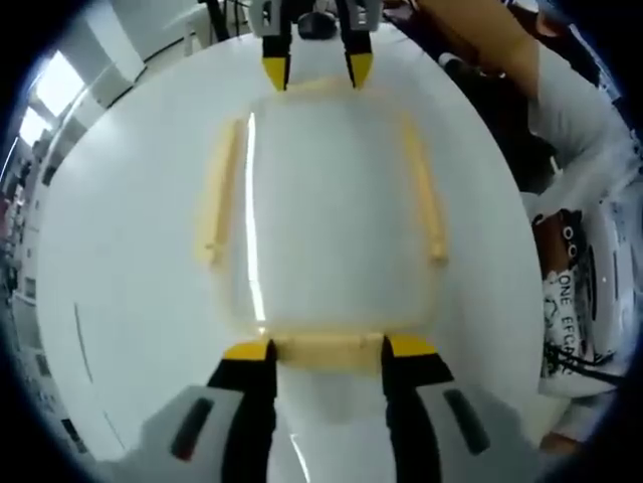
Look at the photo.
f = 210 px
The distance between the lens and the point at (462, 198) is 13.9 centimeters.
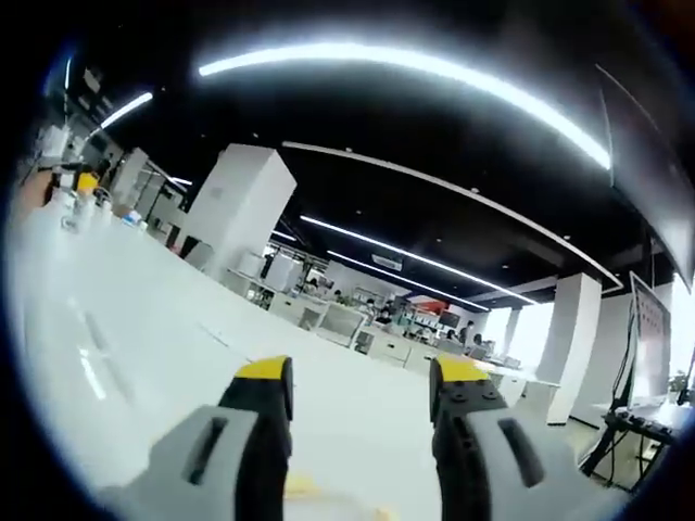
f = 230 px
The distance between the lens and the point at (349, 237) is 510.1 centimeters.
